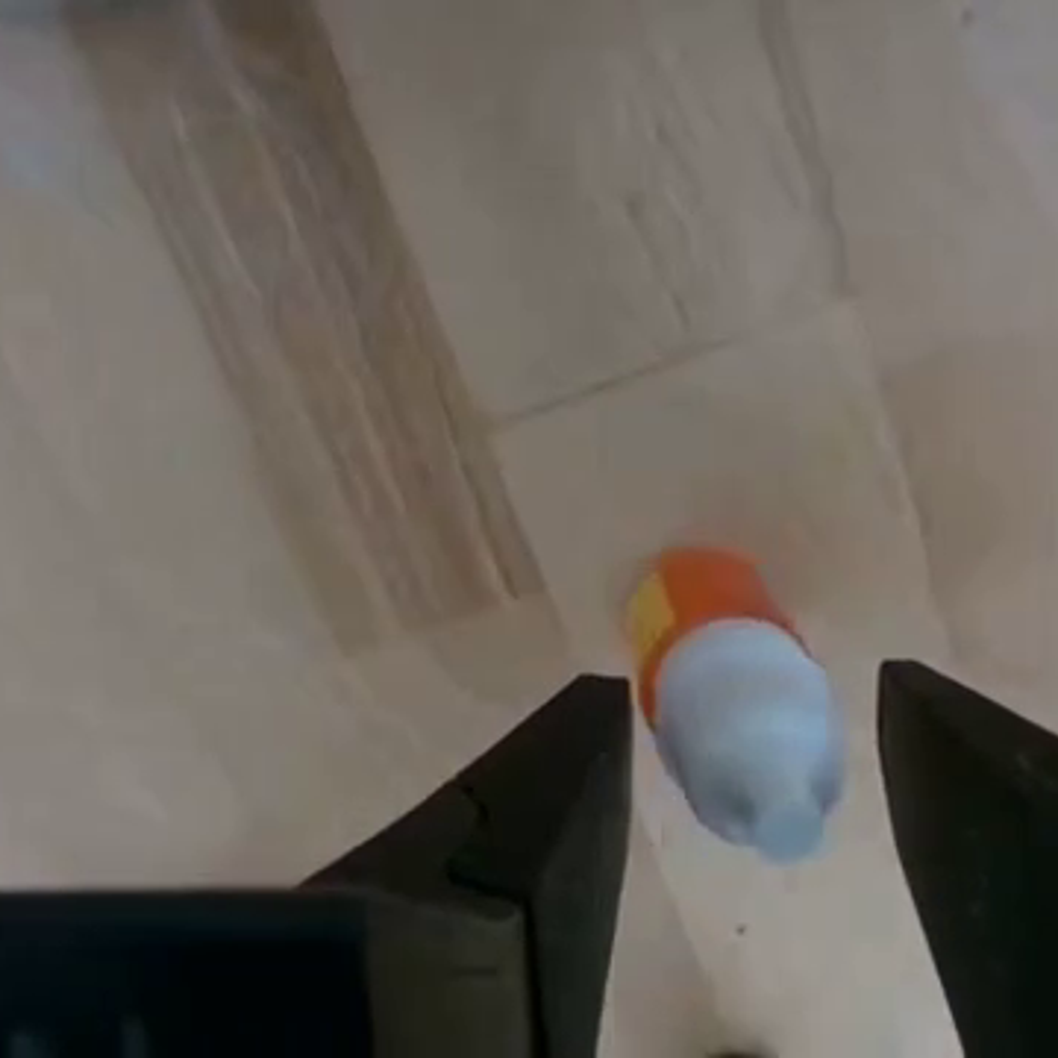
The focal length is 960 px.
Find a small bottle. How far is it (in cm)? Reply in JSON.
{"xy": [730, 677], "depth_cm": 9.5}
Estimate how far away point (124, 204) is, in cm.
9.8
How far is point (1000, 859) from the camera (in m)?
0.07
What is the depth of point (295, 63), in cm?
9.6
